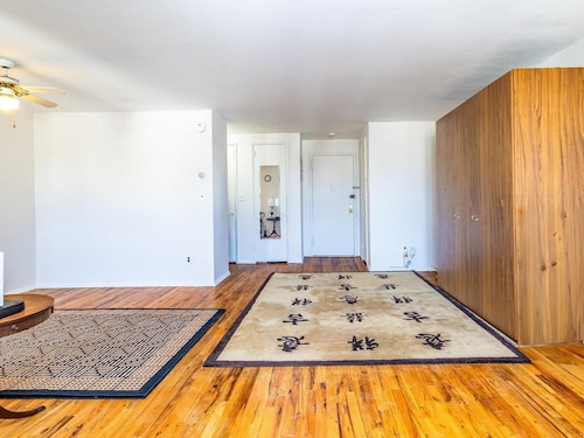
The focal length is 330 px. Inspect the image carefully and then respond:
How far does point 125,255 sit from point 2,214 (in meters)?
1.43

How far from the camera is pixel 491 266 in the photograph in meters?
2.75

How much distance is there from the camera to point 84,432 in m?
1.75

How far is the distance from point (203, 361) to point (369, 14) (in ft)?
8.61

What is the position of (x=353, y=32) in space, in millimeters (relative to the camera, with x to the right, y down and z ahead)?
(441, -1327, 2277)

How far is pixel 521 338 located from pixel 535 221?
890mm

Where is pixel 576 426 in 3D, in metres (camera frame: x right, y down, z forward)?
(1.40, 1.02, 1.55)

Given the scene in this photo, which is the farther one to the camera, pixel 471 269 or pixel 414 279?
pixel 414 279

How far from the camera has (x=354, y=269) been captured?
5395 mm

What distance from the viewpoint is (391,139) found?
5129 mm

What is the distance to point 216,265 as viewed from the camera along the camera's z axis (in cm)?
471

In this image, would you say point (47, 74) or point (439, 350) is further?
point (47, 74)

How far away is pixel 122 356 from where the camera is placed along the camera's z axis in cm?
258

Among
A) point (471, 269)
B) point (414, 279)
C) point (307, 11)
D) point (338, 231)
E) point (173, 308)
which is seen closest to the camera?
point (307, 11)

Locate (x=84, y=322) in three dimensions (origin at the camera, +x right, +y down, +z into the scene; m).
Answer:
(-1.98, 1.00, 3.37)

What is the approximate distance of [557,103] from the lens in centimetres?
231

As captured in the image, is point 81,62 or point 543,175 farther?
point 81,62

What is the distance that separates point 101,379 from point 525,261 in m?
3.06

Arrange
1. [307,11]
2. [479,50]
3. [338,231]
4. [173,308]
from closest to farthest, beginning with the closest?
[307,11]
[479,50]
[173,308]
[338,231]

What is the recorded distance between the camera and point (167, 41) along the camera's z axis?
8.28 feet

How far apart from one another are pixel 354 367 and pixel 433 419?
0.64 m

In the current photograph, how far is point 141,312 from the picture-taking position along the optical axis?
364 cm

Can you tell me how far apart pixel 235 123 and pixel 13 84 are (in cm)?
277
